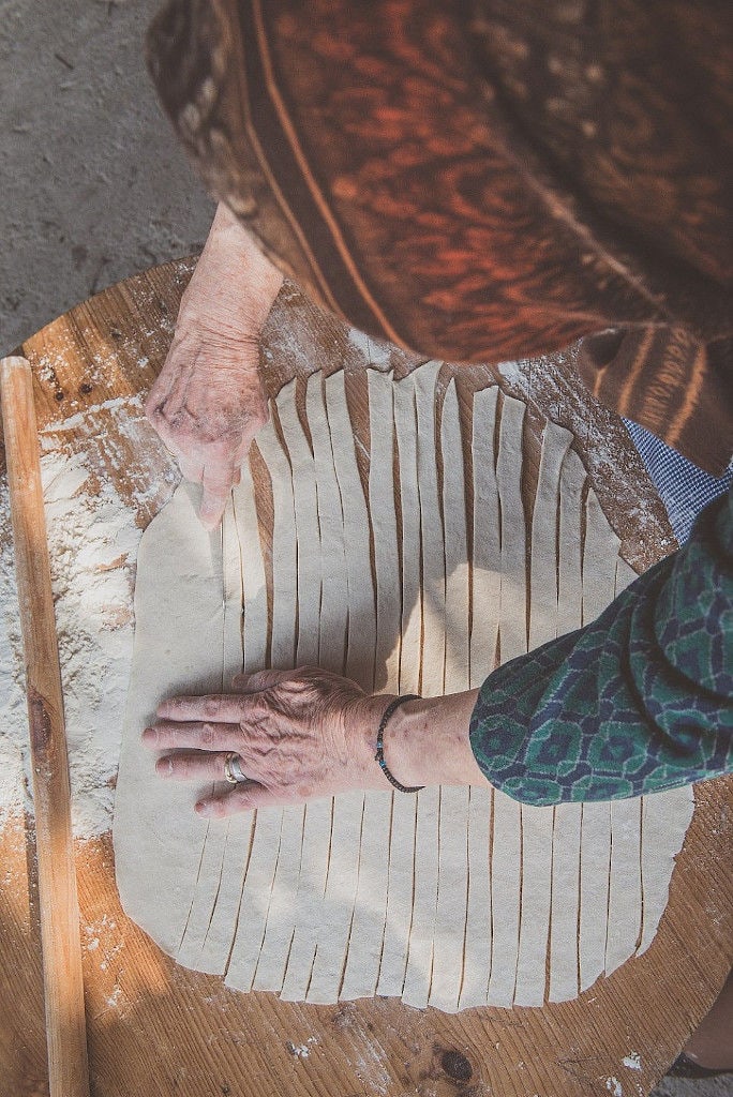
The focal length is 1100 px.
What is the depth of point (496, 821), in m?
0.862
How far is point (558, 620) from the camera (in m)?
0.887
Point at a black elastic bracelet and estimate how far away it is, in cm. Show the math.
Location: (380, 742)
Edge pixels: (392, 701), (399, 791)
Size in the image = sqrt((399 - 392)**2 + (791 - 701)**2) = 90 px
True size ~ 6.5 cm
Depth = focal length * true size / size in the image = 1100 * 6.5 / 90 = 79.4 cm
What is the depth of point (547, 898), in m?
0.855
